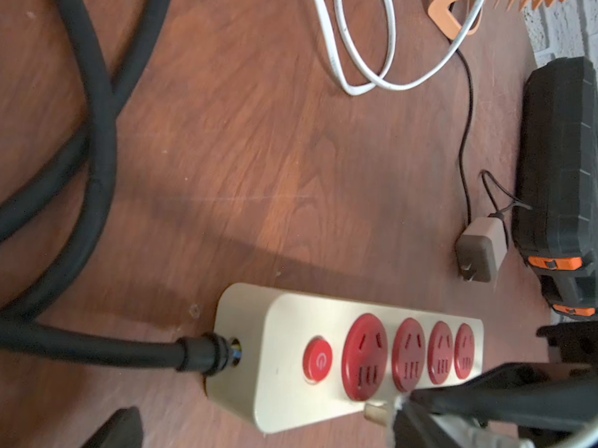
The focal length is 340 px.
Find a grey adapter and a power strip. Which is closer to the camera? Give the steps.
Grey adapter: pixel (481, 253), depth ≈ 28.9 cm
Power strip: pixel (280, 327), depth ≈ 11.5 cm
Comparison: 11.5 < 28.9
Closer: power strip
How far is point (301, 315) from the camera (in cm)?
12.2
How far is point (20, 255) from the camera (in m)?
0.088
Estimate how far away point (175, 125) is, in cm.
11.9
